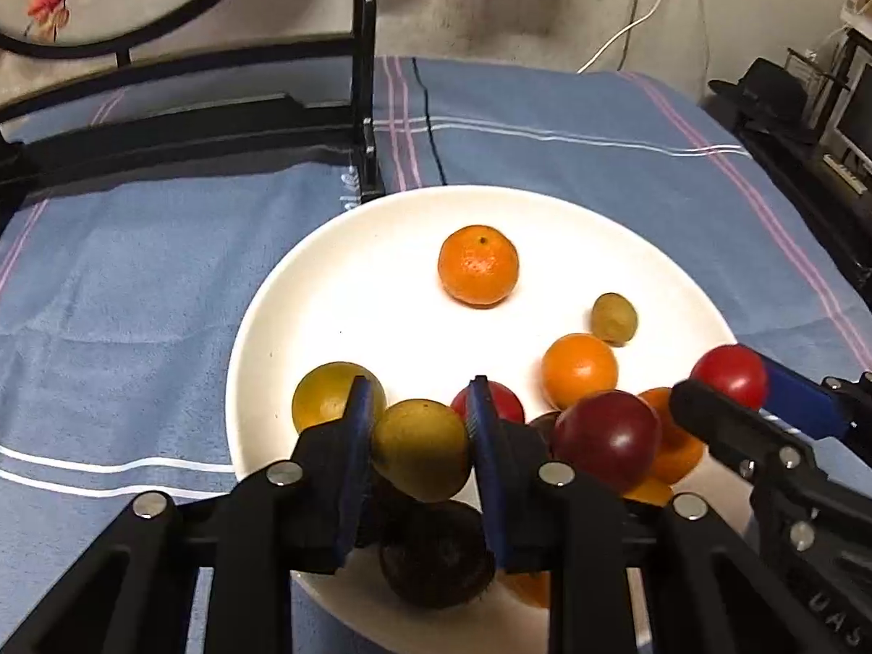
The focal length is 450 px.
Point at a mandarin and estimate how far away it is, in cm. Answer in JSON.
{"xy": [477, 268], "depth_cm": 22.5}
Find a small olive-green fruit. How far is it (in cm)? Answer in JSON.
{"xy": [615, 319], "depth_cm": 21.7}
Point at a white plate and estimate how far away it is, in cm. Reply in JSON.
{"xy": [353, 254], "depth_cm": 23.7}
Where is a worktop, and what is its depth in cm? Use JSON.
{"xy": [136, 275], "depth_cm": 24.0}
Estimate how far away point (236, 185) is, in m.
0.311
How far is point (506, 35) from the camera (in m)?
0.899
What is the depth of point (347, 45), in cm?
25.8
